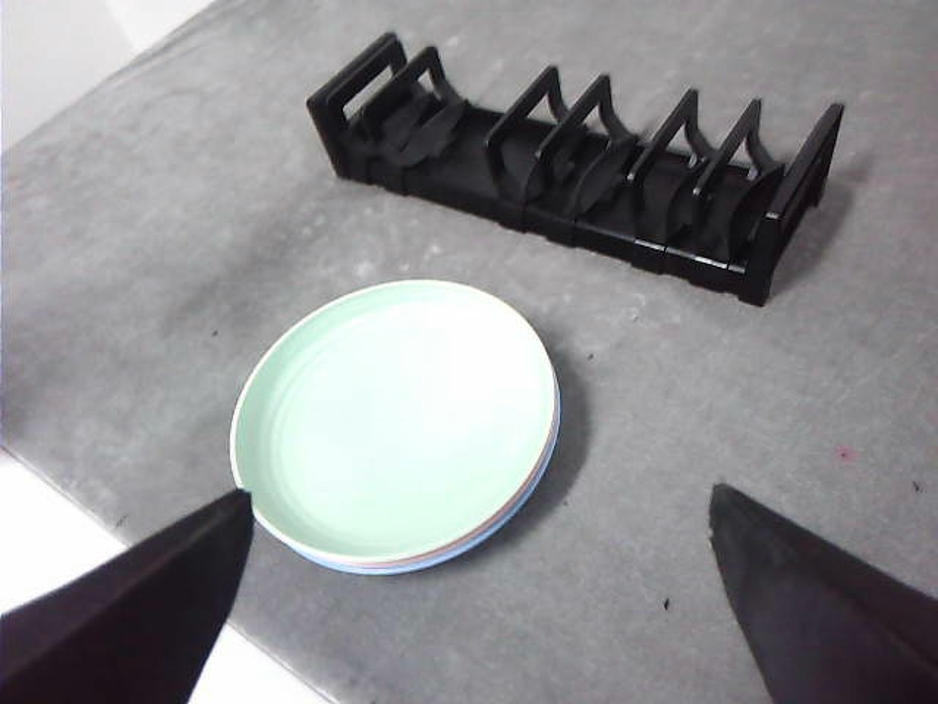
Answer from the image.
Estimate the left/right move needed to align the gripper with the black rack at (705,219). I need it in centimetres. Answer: 15.1 centimetres right
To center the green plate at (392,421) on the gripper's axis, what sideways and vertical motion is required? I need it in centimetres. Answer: 5.9 centimetres left; 13.1 centimetres down
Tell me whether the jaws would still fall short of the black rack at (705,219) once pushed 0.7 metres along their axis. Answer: no
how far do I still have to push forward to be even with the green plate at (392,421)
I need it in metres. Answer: around 0.287 metres
